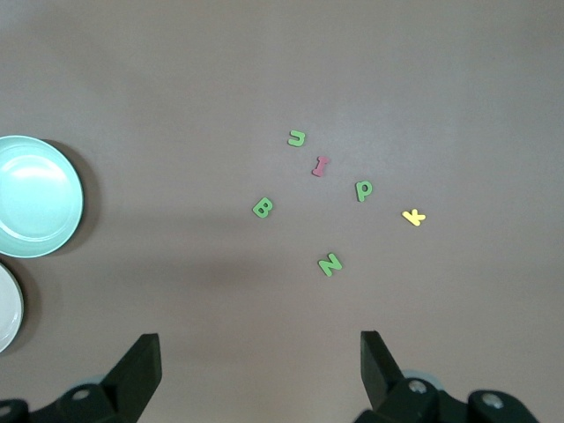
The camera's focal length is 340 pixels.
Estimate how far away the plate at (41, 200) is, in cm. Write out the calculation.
True span ≈ 18.6 cm
Edges: (41, 141), (41, 255)
Span in the image = 255 - 141 = 114 px
Depth = focal length · true span / span in the image = 340 · 18.6 / 114 = 55.5 cm
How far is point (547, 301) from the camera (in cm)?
58.1
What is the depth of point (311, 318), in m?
0.589
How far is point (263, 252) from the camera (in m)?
0.578
